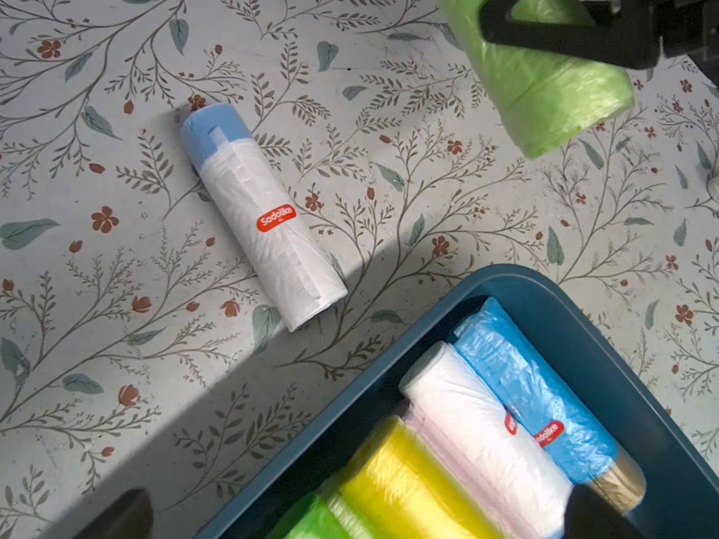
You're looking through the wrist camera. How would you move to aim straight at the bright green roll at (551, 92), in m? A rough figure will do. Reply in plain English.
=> Shift it 0.09 m to the right and 0.07 m up.
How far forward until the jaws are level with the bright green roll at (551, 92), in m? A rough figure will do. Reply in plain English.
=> The bright green roll at (551, 92): 0.15 m.
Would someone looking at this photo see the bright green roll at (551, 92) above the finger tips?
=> Yes.
